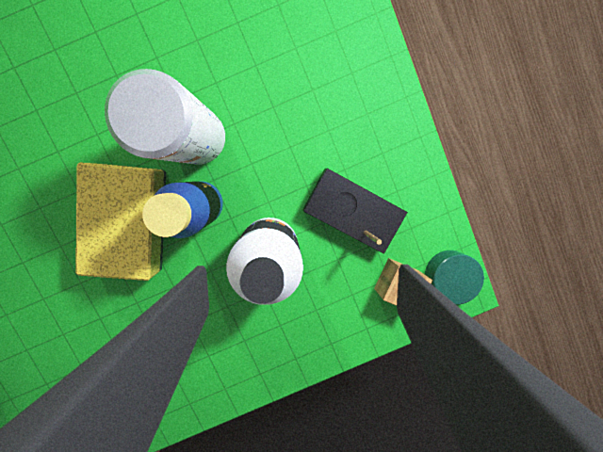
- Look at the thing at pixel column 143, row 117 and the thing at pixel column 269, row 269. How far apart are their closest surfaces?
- 72 mm
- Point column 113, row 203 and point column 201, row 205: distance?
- 99 mm
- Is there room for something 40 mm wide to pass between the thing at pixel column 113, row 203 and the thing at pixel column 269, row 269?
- Yep
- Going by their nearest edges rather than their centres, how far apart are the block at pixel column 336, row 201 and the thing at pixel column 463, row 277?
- 53 mm
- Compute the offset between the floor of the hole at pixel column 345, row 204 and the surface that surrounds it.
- 3 mm
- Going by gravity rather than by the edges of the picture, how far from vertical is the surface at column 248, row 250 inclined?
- 34°
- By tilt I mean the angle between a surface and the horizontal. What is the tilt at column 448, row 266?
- 1°
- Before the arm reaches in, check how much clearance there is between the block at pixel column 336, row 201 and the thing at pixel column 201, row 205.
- 79 mm
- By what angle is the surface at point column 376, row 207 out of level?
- 0°
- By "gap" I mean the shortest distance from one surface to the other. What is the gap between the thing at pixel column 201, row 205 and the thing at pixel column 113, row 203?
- 13 mm
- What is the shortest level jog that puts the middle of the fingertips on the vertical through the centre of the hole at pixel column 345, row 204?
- 53 mm
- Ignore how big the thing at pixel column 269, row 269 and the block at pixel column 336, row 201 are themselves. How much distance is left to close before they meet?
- 21 mm
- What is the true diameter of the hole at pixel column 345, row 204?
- 23 mm
